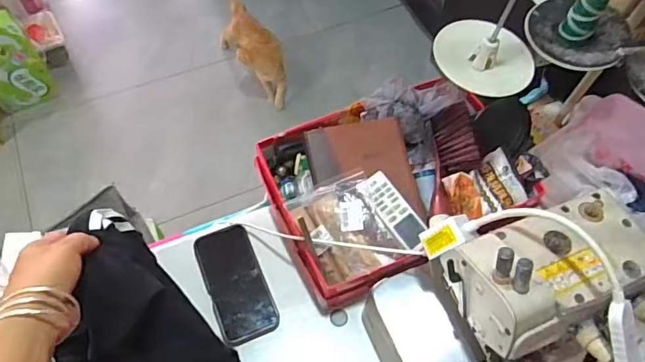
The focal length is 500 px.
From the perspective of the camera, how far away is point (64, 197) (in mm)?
1687

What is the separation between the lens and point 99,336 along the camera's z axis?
48.0 cm

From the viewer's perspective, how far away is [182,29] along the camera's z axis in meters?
1.954

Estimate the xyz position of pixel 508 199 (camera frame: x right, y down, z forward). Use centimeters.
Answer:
(26.7, 2.6, 71.5)

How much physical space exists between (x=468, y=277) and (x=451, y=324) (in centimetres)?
12.0

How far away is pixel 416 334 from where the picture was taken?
604 mm

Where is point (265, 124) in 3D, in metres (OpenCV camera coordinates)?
(-0.186, -0.184, 1.635)

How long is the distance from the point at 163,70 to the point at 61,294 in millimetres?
1763

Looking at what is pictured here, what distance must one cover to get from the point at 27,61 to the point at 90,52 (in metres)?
0.442

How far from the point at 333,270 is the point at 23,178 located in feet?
4.627

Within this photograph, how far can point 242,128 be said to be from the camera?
1609mm

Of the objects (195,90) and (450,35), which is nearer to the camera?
(450,35)

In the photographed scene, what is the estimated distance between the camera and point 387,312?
2.030ft

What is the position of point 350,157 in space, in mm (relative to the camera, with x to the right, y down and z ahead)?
(40, -33, 714)

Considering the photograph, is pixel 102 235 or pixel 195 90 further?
pixel 195 90

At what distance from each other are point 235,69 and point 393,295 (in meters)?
1.420

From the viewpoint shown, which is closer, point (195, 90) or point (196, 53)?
point (195, 90)

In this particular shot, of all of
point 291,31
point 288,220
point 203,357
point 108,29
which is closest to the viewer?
point 203,357

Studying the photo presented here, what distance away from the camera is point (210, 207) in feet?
4.964

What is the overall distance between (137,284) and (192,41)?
1671 millimetres

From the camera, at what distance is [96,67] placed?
81.39 inches

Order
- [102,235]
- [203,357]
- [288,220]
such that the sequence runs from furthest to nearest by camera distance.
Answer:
[288,220], [203,357], [102,235]

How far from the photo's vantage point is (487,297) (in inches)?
19.43
